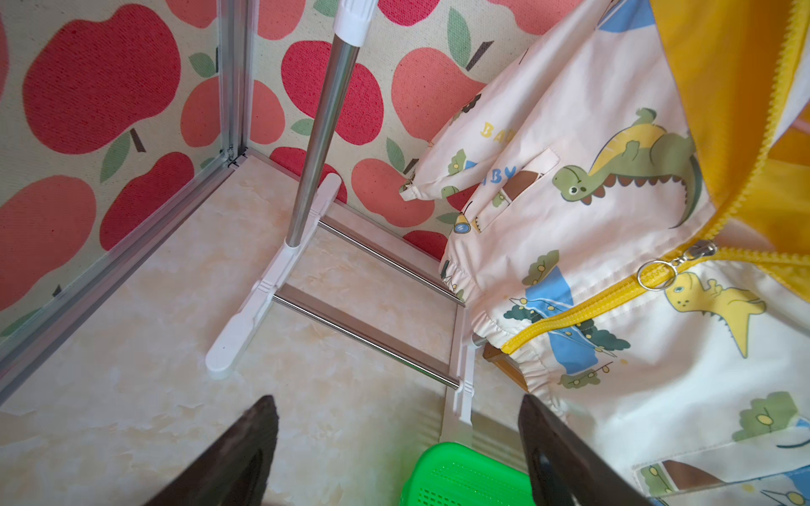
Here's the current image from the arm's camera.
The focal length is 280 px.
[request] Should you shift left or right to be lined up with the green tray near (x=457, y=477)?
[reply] Right.
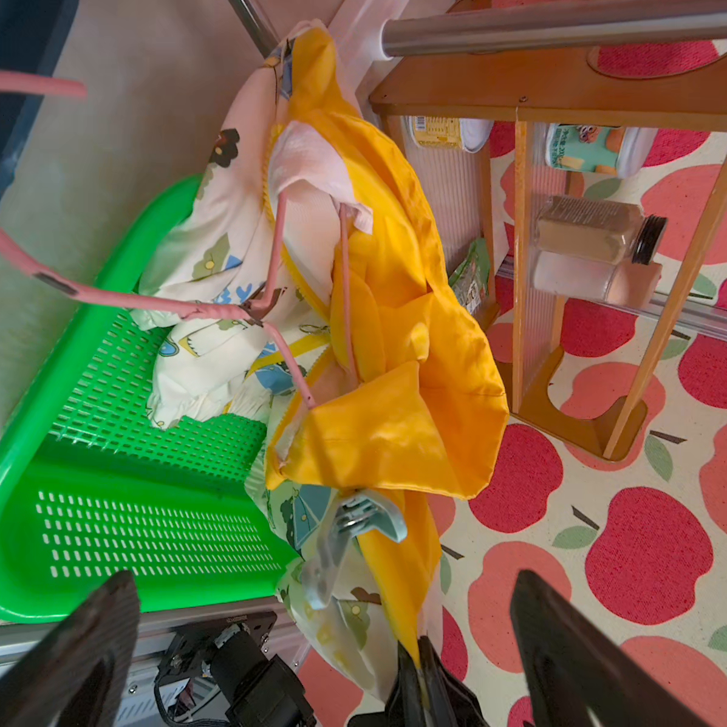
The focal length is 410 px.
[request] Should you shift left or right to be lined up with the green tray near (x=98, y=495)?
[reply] Left.
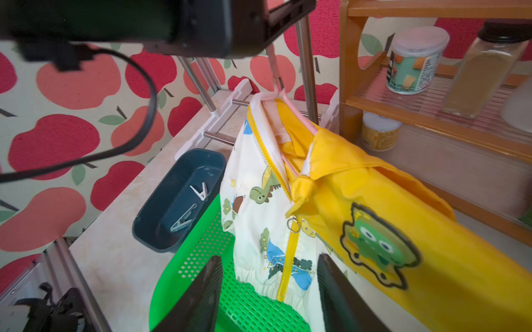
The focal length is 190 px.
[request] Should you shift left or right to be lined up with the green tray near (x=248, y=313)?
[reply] Left.
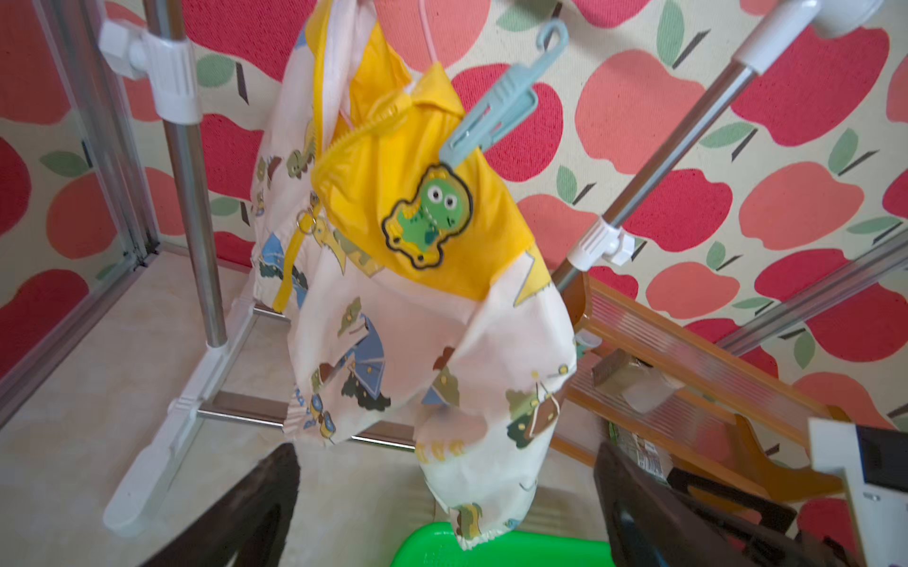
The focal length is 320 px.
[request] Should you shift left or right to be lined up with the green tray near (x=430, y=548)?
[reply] Left.
